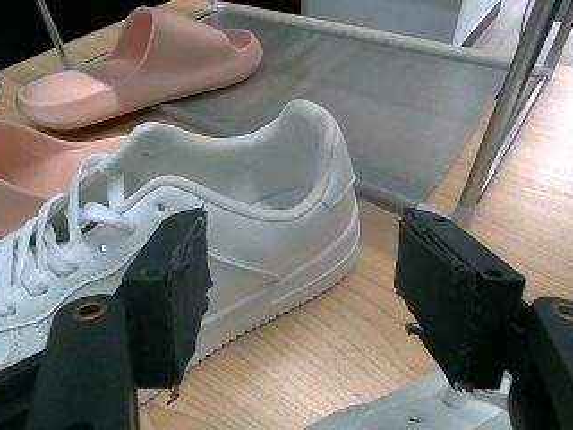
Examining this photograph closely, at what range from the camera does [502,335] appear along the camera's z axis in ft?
0.240

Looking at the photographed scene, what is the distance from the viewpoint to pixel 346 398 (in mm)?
200

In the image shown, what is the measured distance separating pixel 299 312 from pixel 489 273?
0.172 metres

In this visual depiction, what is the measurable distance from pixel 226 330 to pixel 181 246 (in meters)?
0.140

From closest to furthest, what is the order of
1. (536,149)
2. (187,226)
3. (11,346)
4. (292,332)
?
(187,226)
(11,346)
(292,332)
(536,149)

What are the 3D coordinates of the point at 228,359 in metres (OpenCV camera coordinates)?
(-0.033, 0.081, 0.217)

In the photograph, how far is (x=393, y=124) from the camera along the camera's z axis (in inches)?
14.26

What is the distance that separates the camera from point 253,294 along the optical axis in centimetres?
20.3

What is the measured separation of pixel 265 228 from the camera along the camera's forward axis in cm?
18.4

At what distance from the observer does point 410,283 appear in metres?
0.095

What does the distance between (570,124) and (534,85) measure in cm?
6.5

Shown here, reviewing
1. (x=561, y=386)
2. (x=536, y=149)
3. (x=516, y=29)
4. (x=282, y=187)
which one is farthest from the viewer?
(x=516, y=29)

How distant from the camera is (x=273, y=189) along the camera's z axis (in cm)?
25.5

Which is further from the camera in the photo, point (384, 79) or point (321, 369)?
point (384, 79)

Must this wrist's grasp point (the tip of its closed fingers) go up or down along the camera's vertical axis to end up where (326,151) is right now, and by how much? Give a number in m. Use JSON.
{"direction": "up", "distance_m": 0.038}

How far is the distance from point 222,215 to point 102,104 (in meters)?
0.269

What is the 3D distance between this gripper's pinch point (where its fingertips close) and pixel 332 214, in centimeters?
9.3

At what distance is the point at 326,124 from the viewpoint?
0.201 metres

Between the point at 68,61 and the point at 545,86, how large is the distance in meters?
0.536

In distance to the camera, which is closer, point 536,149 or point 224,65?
point 536,149

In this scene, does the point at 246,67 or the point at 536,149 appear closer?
the point at 536,149

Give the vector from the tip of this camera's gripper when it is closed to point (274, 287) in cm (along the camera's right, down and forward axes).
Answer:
(-1.0, 3.3, 9.7)

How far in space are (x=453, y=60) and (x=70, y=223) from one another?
428mm

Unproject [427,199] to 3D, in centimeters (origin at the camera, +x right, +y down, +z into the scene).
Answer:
(10.4, -1.1, 29.5)

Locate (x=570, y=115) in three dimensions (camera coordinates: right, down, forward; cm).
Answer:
(25.7, -9.0, 36.2)

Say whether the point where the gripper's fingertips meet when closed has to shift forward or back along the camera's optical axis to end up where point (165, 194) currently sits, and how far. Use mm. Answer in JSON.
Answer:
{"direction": "forward", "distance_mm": 51}

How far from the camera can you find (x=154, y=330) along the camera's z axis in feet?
0.236
